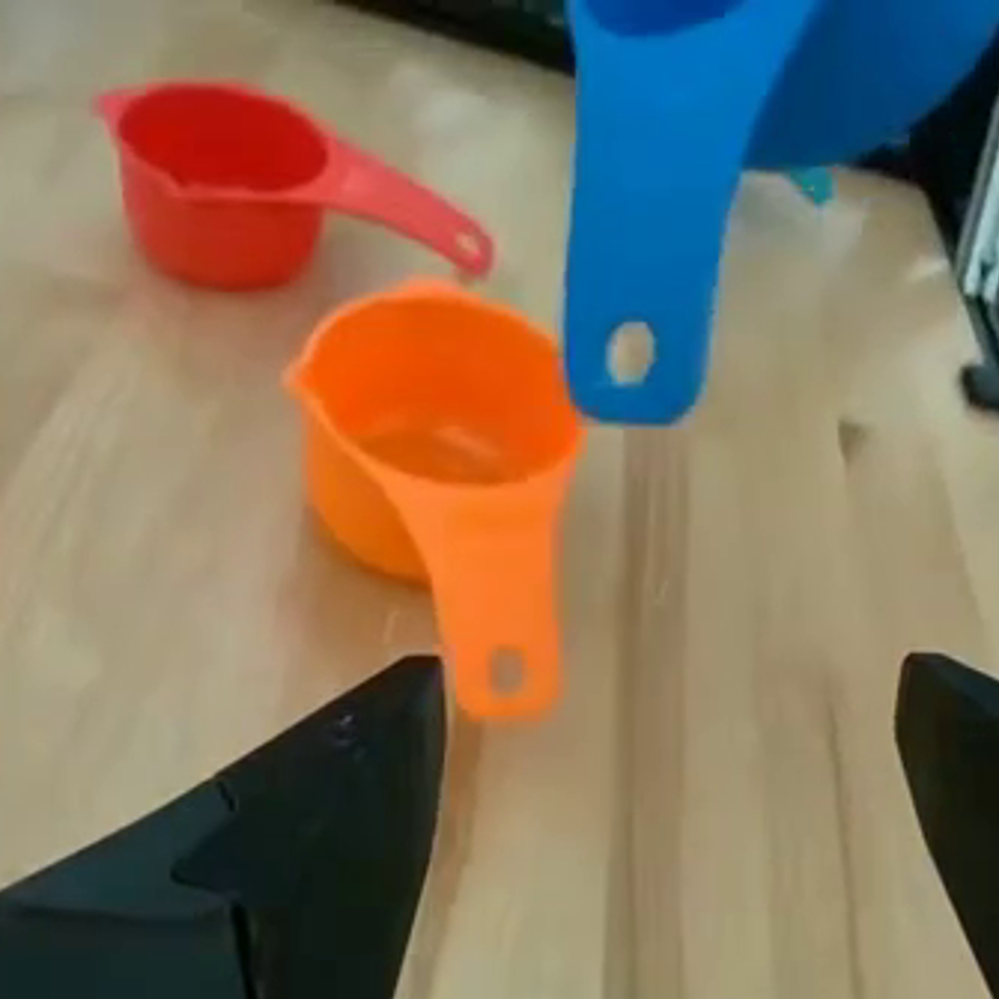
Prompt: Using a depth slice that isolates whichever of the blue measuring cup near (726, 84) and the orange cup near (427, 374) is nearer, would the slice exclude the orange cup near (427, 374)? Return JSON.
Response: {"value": "yes"}

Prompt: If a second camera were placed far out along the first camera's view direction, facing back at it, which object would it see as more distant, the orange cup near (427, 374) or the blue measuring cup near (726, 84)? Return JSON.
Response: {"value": "the blue measuring cup"}

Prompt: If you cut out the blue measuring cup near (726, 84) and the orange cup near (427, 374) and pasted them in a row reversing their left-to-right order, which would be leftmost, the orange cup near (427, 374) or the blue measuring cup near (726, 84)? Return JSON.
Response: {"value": "the blue measuring cup"}

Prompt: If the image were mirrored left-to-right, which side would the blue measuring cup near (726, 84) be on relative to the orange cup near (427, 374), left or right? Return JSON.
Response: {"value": "left"}

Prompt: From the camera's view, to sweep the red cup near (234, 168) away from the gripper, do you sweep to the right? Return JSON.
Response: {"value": "no"}

